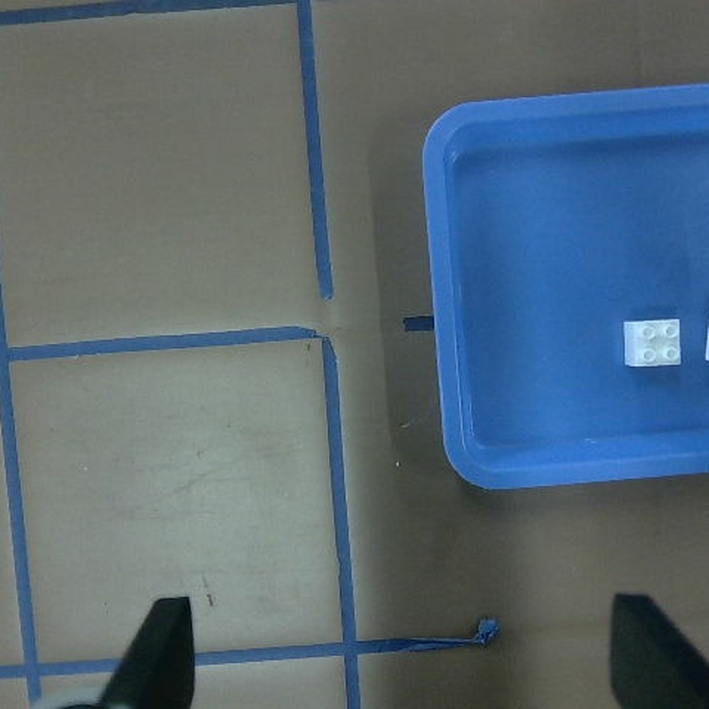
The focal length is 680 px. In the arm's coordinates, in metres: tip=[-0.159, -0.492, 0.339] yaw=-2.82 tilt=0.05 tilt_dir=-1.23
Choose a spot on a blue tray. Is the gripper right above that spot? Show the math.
Blue tray: pixel (587, 213)
Spot straight below the gripper: (370, 409)
Offset right in the picture ≈ 0.159 m
Offset up in the picture ≈ 0.141 m
Picture right, in the arm's axes = (cos(yaw), sin(yaw)) = (cos(-2.82), sin(-2.82)) = (-0.949, -0.316)
Picture up, in the arm's axes = (-sin(yaw), cos(yaw)) = (0.316, -0.949)
Move = offset right * picture right + offset up * picture up = 0.159 * (-0.949, -0.316) + 0.141 * (0.316, -0.949) = (-0.106, -0.184) m
New position = tip + move = (-0.159, -0.492) + (-0.106, -0.184) = (-0.265, -0.676) m
Distance to move = sqrt((-0.106)^2 + (-0.184)^2) = 0.212 m
Lined up (within 0.02 m)? 0.212 >= 0.02, so no
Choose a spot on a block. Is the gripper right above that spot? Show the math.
Block: pixel (652, 340)
Spot straight below the gripper: (370, 409)
Offset right in the picture ≈ 0.199 m
Offset up in the picture ≈ 0.049 m
Picture right, in the arm's axes = (cos(yaw), sin(yaw)) = (cos(-2.82), sin(-2.82)) = (-0.949, -0.316)
Picture up, in the arm's axes = (-sin(yaw), cos(yaw)) = (0.316, -0.949)
Move = offset right * picture right + offset up * picture up = 0.199 * (-0.949, -0.316) + 0.049 * (0.316, -0.949) = (-0.173, -0.109) m
New position = tip + move = (-0.159, -0.492) + (-0.173, -0.109) = (-0.332, -0.601) m
Distance to move = sqrt((-0.173)^2 + (-0.109)^2) = 0.204 m
Lined up (within 0.02 m)? 0.204 >= 0.02, so no
